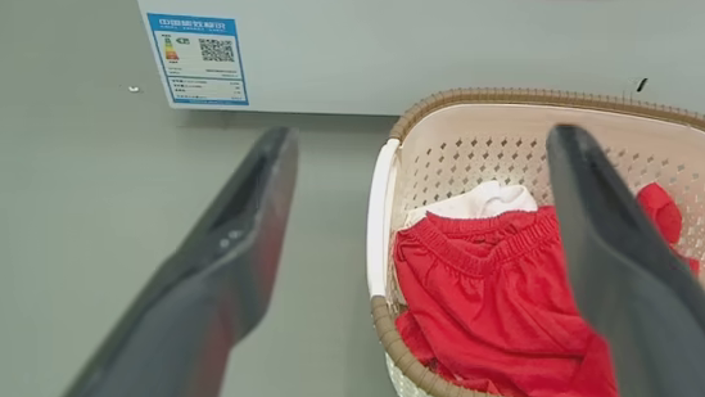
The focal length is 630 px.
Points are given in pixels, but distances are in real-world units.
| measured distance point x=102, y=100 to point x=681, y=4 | 53.6 centimeters |
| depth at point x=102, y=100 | 62.8 centimeters |
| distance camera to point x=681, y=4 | 47.4 centimeters |
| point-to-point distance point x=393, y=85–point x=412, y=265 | 17.2 centimeters |
